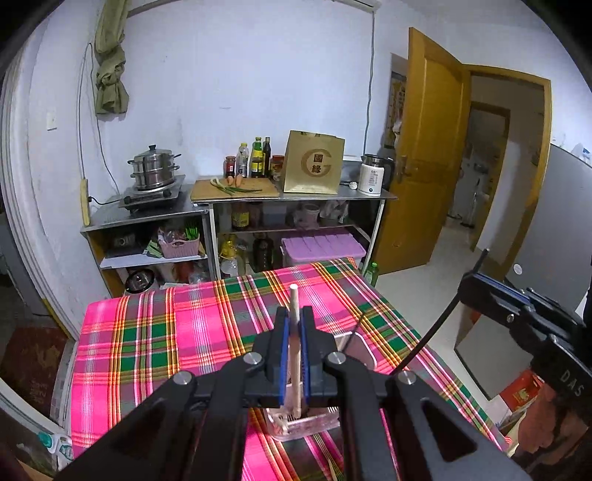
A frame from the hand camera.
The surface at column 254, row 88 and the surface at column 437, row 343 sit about 2.02 metres from each other.
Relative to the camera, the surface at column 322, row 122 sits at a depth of 1.36 metres.
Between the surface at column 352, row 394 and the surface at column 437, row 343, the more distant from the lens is the surface at column 437, row 343.
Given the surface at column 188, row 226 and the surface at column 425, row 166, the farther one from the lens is the surface at column 425, row 166.
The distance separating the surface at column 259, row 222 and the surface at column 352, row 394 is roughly 1.49 metres.
